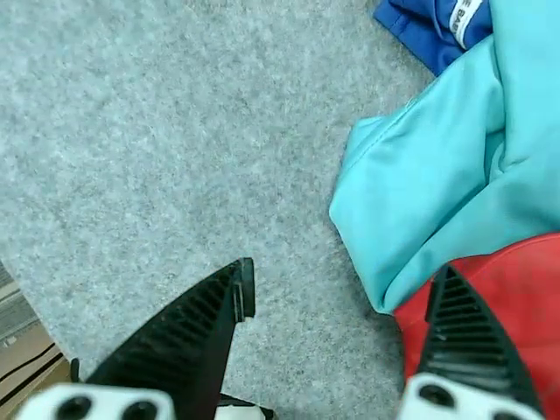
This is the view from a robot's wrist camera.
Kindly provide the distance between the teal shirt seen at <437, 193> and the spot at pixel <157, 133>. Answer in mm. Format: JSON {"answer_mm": 155}
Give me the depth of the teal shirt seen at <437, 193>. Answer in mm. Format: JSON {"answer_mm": 206}
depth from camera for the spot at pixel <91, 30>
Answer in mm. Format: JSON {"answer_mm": 220}
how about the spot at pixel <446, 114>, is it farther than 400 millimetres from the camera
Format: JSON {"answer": false}
